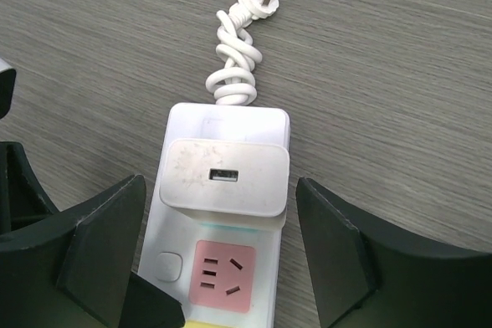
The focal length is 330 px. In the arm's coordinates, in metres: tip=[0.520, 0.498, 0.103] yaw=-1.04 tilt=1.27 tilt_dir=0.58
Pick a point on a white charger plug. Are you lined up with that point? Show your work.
White charger plug: at (230, 183)
Where the gripper would land if lowered vertically: (219, 184)
Error right in the picture ≈ 0.007 m
Error up in the picture ≈ -0.003 m
Picture right, in the arm's axes = (cos(yaw), sin(yaw)) = (cos(-1.04), sin(-1.04)) = (0.506, -0.862)
Picture up, in the arm's axes = (-sin(yaw), cos(yaw)) = (0.862, 0.506)
Move = error right · picture right + error up · picture up = 0.007 · (0.506, -0.862) + (-0.003) · (0.862, 0.506) = (0.001, -0.008) m
Target = tip + move = (0.520, 0.498) + (0.001, -0.008) = (0.521, 0.490) m
Distance to move = √(0.001² + (-0.008)²) = 0.008 m
Lined up (within 0.02 m)? 0.008 < 0.02, so yes
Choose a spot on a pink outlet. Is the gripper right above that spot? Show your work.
Pink outlet: at (222, 270)
Where the gripper would land if lowered vertically: (219, 184)
Error right in the picture ≈ -0.006 m
Error up in the picture ≈ -0.036 m
Picture right, in the arm's axes = (cos(yaw), sin(yaw)) = (cos(-1.04), sin(-1.04)) = (0.506, -0.862)
Picture up, in the arm's axes = (-sin(yaw), cos(yaw)) = (0.862, 0.506)
Move = error right · picture right + error up · picture up = -0.006 · (0.506, -0.862) + (-0.036) · (0.862, 0.506) = (-0.034, -0.013) m
Target = tip + move = (0.520, 0.498) + (-0.034, -0.013) = (0.486, 0.485) m
Distance to move = √((-0.034)² + (-0.013)²) = 0.036 m
Lined up (within 0.02 m)? 0.036 ≥ 0.02, so no
